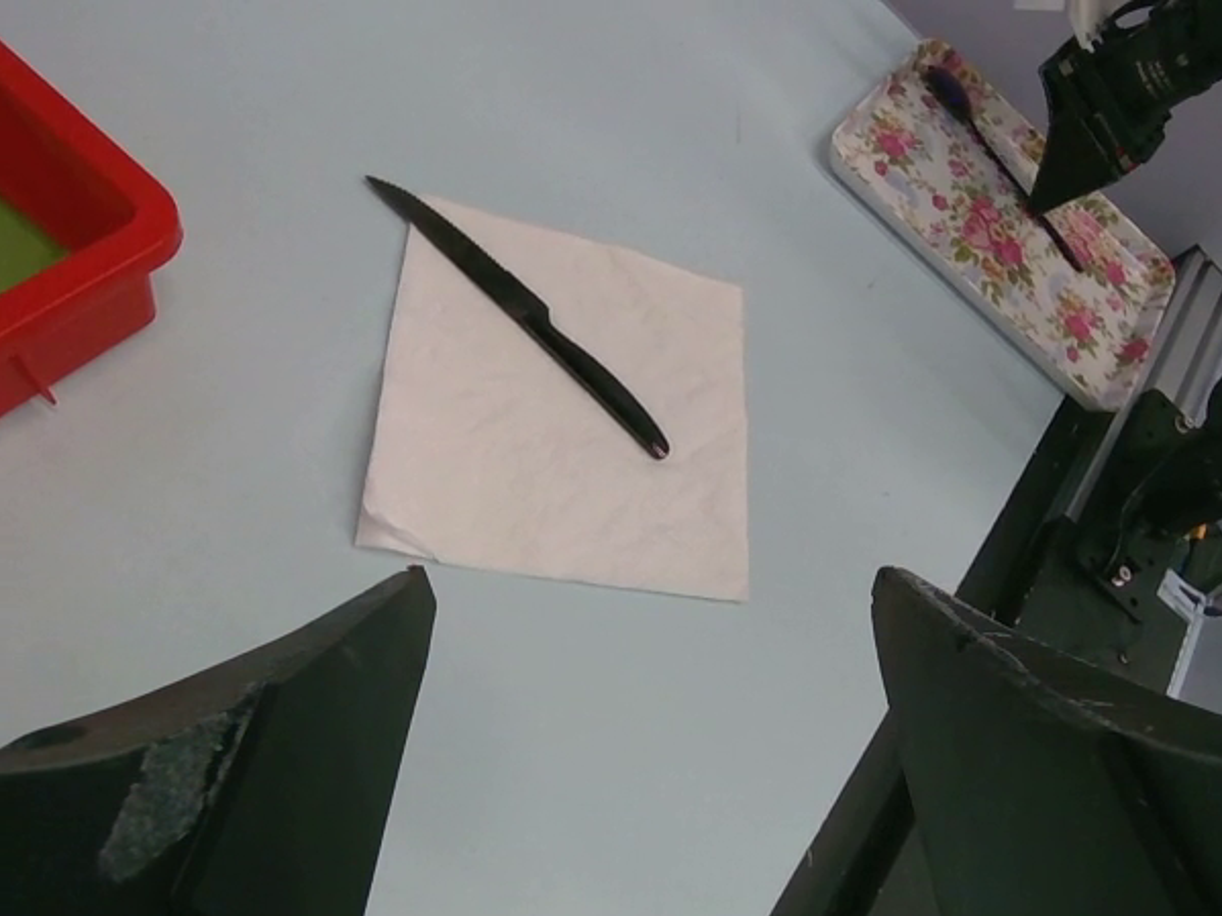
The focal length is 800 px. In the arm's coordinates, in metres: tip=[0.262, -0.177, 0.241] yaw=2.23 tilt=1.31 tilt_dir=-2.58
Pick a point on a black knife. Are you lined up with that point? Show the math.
Black knife: at (517, 300)
Going straight down, the gripper lands at: (464, 732)
Error right in the picture ≈ 0.005 m
Error up in the picture ≈ 0.224 m
Picture right, in the arm's axes = (cos(yaw), sin(yaw)) = (cos(2.23), sin(2.23)) = (-0.612, 0.790)
Picture up, in the arm's axes = (-sin(yaw), cos(yaw)) = (-0.790, -0.612)
Move = error right × picture right + error up × picture up = 0.005 × (-0.612, 0.790) + 0.224 × (-0.790, -0.612) = (-0.180, -0.133) m
Target = tip + move = (0.262, -0.177) + (-0.180, -0.133) = (0.082, -0.310) m
Distance to move = √((-0.180)² + (-0.133)²) = 0.224 m
Lined up (within 0.02 m)? 0.224 ≥ 0.02, so no
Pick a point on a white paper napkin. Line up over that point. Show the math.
White paper napkin: at (502, 470)
Going straight down, the gripper lands at: (464, 732)
Error right in the picture ≈ 0.006 m
Error up in the picture ≈ 0.126 m
Picture right, in the arm's axes = (cos(yaw), sin(yaw)) = (cos(2.23), sin(2.23)) = (-0.612, 0.790)
Picture up, in the arm's axes = (-sin(yaw), cos(yaw)) = (-0.790, -0.612)
Move = error right × picture right + error up × picture up = 0.006 × (-0.612, 0.790) + 0.126 × (-0.790, -0.612) = (-0.103, -0.072) m
Target = tip + move = (0.262, -0.177) + (-0.103, -0.072) = (0.159, -0.249) m
Distance to move = √((-0.103)² + (-0.072)²) = 0.126 m
Lined up already (within 0.02 m)? 0.126 ≥ 0.02, so no
